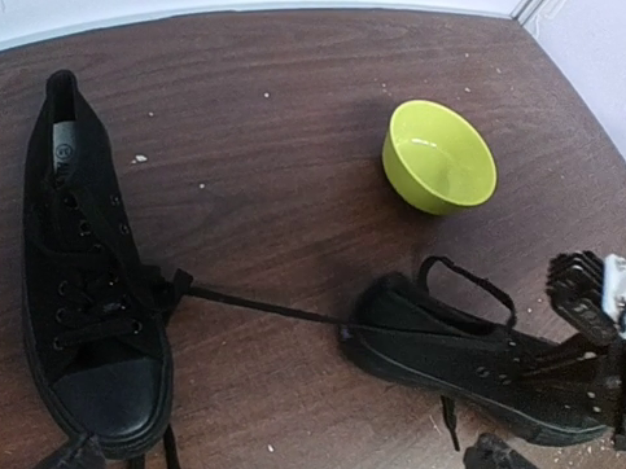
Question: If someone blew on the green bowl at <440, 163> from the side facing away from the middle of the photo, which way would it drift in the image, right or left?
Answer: Left

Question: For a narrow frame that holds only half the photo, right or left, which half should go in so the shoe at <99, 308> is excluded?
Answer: Right

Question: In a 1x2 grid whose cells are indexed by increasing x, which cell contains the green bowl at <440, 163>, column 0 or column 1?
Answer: Column 1

